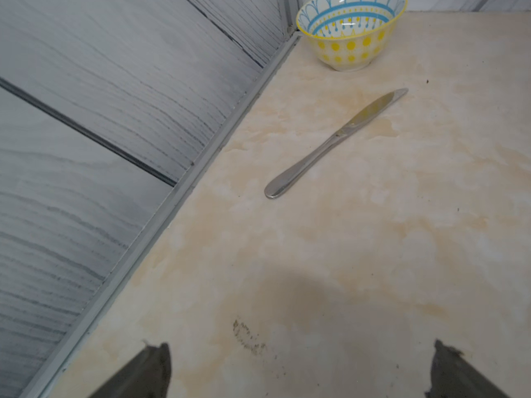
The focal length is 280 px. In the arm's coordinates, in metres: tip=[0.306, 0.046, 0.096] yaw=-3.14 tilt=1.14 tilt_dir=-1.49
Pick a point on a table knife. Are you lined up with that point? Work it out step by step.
Table knife: at (336, 141)
Spot straight below the gripper: (308, 382)
Gap right in the picture ≈ 0.038 m
Gap up in the picture ≈ 0.191 m
Picture right, in the arm's axes = (cos(yaw), sin(yaw)) = (cos(-3.14), sin(-3.14)) = (-1.000, -0.002)
Picture up, in the arm's axes = (-sin(yaw), cos(yaw)) = (0.002, -1.000)
Move = gap right × picture right + gap up × picture up = 0.038 × (-1.000, -0.002) + 0.191 × (0.002, -1.000) = (-0.038, -0.191) m
New position = tip + move = (0.306, 0.046) + (-0.038, -0.191) = (0.268, -0.145) m
Distance to move = √((-0.038)² + (-0.191)²) = 0.195 m
Lined up (within 0.02 m)? 0.195 ≥ 0.02, so no
